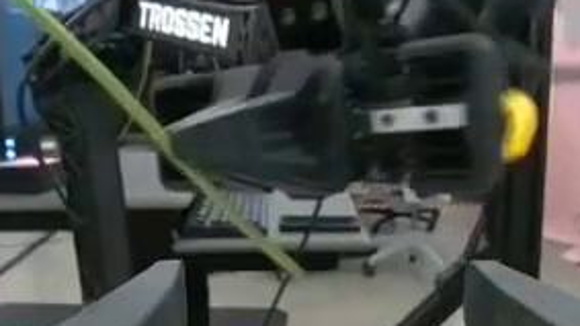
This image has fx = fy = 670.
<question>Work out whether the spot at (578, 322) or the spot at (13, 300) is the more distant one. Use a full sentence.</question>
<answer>Ranking the spot at (578, 322) and the spot at (13, 300) by depth, the farther comes out as the spot at (13, 300).</answer>
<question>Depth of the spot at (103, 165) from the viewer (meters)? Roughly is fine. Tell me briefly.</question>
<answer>The spot at (103, 165) sits 0.54 m from the camera.</answer>
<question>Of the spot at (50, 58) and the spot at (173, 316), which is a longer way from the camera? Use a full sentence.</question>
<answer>Comparing the spot at (173, 316) and the spot at (50, 58), the more distant object is the spot at (50, 58).</answer>
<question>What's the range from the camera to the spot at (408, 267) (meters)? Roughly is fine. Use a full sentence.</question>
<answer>The camera sees the spot at (408, 267) at a depth of 4.16 m.</answer>
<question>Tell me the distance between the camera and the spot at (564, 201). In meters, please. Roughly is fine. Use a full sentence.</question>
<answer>Measured from the camera, the spot at (564, 201) is 4.57 m away.</answer>
